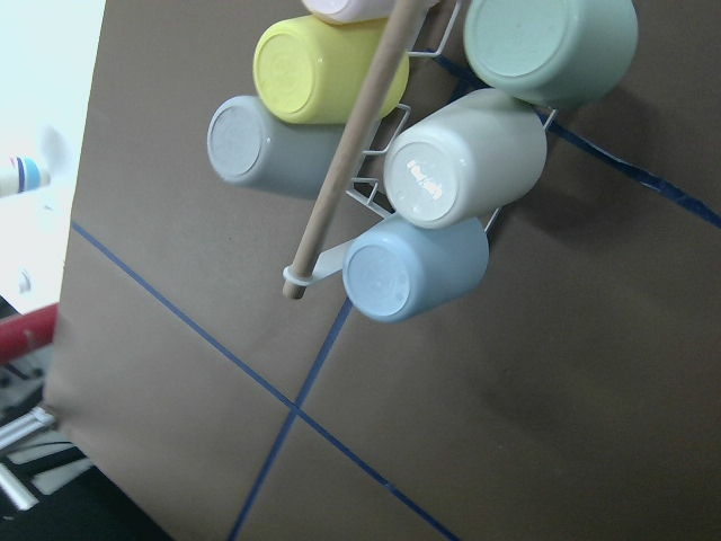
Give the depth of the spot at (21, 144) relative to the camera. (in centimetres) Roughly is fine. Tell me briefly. It's about 86 centimeters away.
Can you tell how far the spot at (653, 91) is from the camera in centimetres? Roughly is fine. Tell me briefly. I'd say 36 centimeters.
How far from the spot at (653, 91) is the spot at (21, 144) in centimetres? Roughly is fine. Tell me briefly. They're about 92 centimeters apart.
